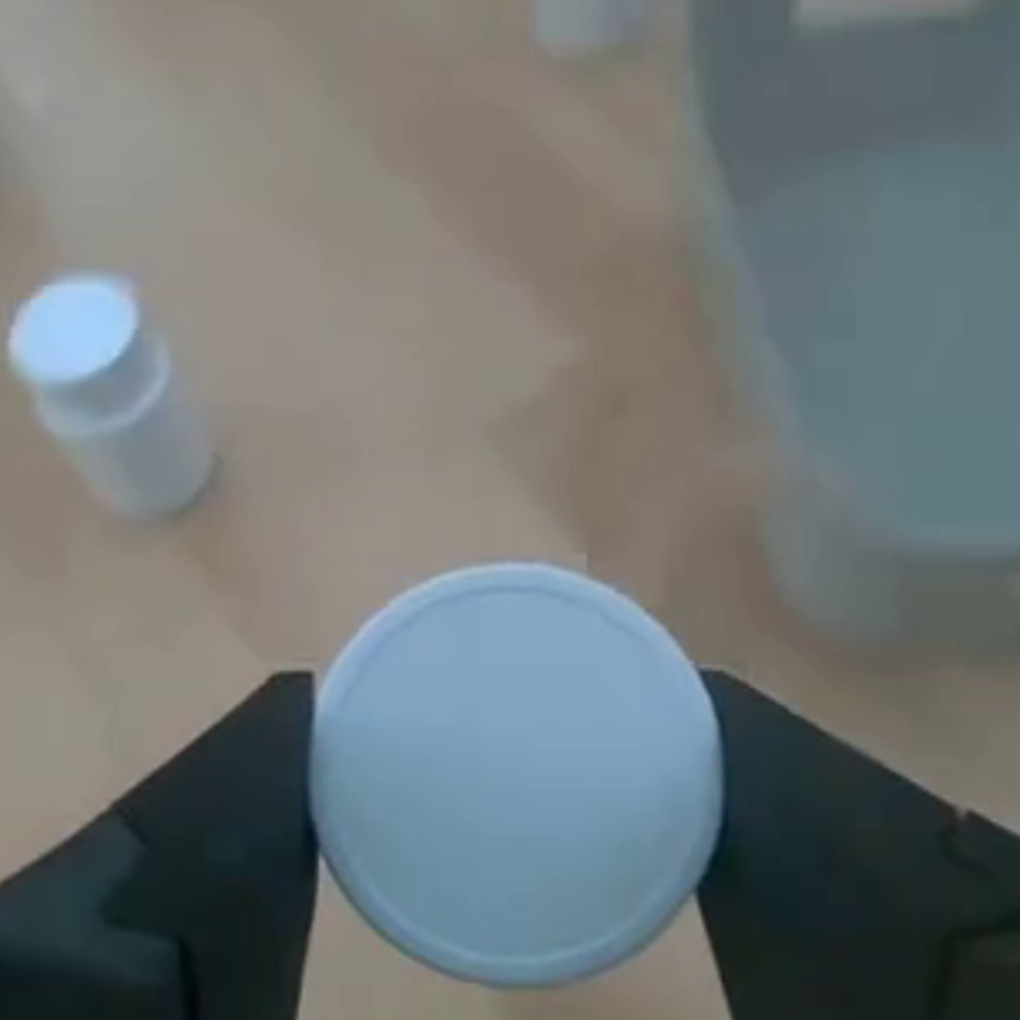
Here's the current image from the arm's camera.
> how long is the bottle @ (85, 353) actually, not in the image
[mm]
75 mm.
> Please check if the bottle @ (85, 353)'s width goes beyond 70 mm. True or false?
False.
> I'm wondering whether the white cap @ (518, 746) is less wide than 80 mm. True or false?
True.
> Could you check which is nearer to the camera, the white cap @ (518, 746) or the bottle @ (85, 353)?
The white cap.
